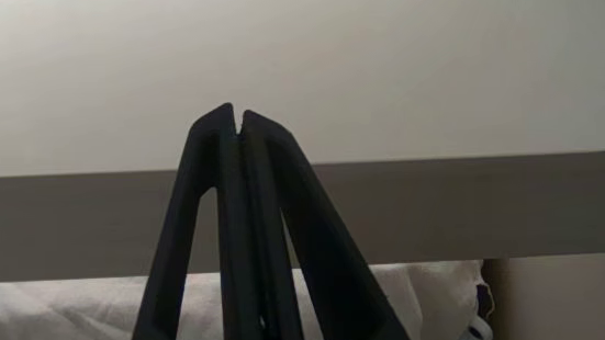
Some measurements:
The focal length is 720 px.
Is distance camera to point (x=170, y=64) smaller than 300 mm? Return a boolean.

False

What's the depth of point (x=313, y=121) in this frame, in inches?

16.4 in

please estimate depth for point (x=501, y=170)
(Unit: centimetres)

41.8 cm

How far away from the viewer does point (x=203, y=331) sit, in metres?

0.677 m

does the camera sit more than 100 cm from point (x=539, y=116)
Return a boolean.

False

